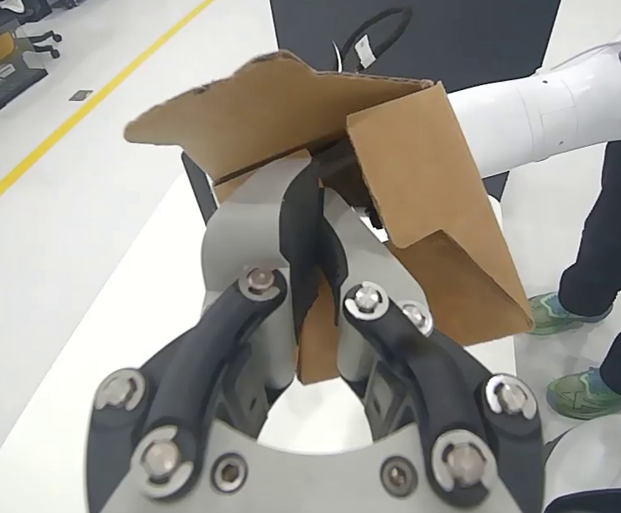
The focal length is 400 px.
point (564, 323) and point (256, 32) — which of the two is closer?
point (564, 323)

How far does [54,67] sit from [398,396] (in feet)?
11.655

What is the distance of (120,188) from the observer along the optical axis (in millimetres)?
1799

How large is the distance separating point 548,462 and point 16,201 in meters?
2.207

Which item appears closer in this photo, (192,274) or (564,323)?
(192,274)

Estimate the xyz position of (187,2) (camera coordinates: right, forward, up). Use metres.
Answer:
(-1.097, 3.227, 2.235)

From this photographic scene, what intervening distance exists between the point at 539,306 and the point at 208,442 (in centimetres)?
130.9

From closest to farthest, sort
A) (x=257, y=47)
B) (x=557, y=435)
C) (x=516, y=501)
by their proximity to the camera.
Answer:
1. (x=516, y=501)
2. (x=557, y=435)
3. (x=257, y=47)

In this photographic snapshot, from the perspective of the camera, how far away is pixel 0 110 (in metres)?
2.404

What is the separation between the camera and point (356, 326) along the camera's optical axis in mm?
88

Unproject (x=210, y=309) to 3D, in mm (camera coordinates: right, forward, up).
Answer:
(-22, 89, -11)

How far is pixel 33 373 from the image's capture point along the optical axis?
1301mm

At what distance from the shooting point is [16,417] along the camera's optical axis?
1.225 metres

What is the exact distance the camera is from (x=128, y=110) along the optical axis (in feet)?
7.256

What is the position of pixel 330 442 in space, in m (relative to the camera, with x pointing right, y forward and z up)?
(0.022, 0.475, -0.206)

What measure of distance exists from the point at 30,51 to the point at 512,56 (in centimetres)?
325.0

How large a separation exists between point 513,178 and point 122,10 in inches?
142.53

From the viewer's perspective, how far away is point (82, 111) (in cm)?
226.8

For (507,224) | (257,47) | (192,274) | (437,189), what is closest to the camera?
(437,189)

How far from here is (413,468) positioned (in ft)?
0.217

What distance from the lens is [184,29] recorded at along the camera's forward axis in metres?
2.862

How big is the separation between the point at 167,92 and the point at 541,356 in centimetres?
227.9

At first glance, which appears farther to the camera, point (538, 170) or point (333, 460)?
point (538, 170)
